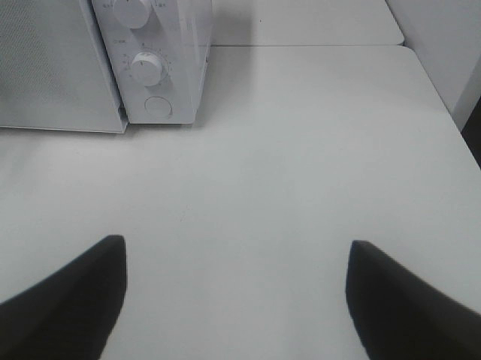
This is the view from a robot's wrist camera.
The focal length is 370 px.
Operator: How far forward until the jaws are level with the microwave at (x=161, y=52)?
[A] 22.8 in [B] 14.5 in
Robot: [B]
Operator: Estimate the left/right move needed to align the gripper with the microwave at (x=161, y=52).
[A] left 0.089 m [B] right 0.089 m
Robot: [A]
